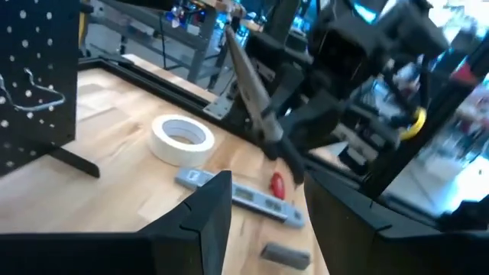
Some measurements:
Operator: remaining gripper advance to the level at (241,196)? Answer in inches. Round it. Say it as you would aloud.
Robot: ten inches
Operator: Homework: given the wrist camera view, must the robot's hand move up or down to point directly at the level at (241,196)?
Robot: down
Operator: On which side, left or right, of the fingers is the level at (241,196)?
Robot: left
